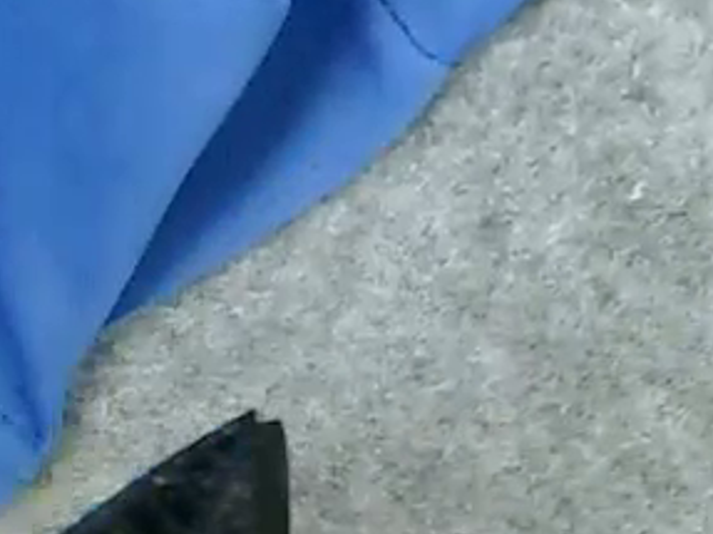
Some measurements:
### Straight-line distance, the spot at <560, 254> to the spot at <485, 448> in millimetres? Number only.
37

### Range to the spot at <657, 150> in millimetres? Number only.
171

### Report the point-to-point distance between the spot at <657, 150> and the spot at <500, 247>. In millimetres, please. Number only.
27

### At what distance from the camera does the spot at <485, 448> appear in millimetres? Number only.
192

### What's the depth to the spot at <291, 314> in millimetres? Number only.
175

### Any idea how far the spot at <530, 368> is from the spot at <443, 319> in millimetres? Number only.
18

### Find the distance between the spot at <530, 368> and the camera. In millimetres, please. Number only.
185

### Is distance camera to the spot at <443, 319> smaller than 110 millimeters? Yes or no?
No.

